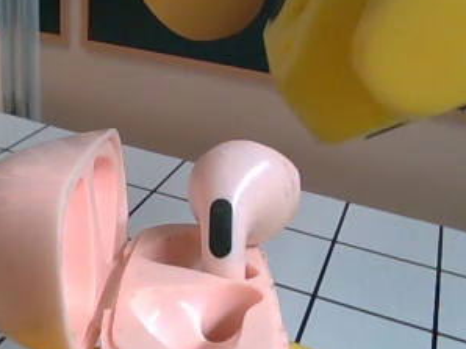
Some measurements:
**Question:** Suppose the lid and the earbud at (243, 185) swapped positions. From the camera's view, which side of the lid would the earbud at (243, 185) sit on, right or left?
**Answer:** Left.

**Question:** Which direction, right or left as seen by the camera, moves the earbud at (243, 185) horizontally farther from the lid?
**Answer:** Right.

